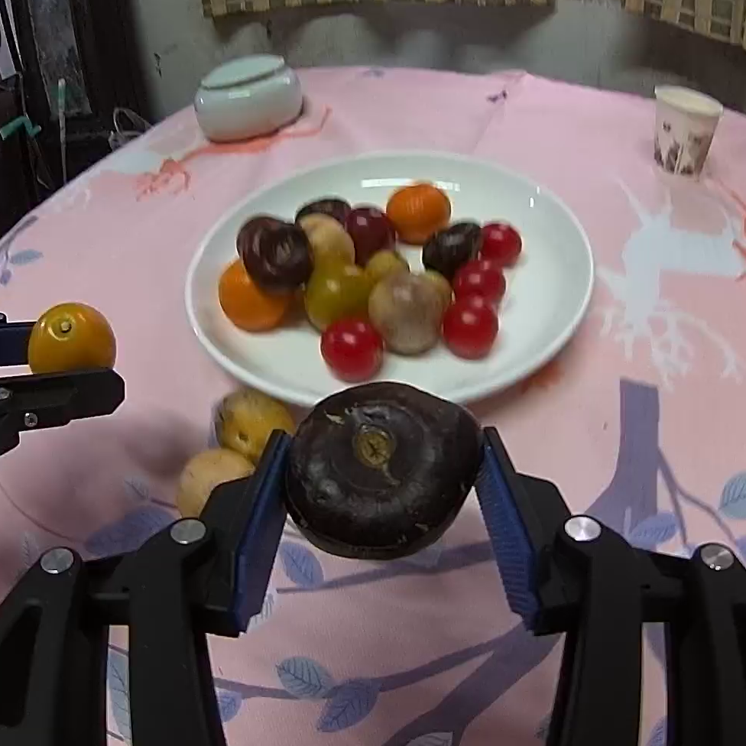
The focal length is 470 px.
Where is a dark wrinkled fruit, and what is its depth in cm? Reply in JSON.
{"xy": [383, 465], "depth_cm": 10.4}
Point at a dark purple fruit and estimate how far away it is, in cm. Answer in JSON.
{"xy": [455, 244], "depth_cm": 27.0}
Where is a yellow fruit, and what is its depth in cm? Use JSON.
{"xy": [217, 465], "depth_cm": 19.0}
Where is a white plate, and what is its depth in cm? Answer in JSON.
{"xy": [548, 293], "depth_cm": 27.7}
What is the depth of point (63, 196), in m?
0.462
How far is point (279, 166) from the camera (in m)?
0.449
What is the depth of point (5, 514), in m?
0.194
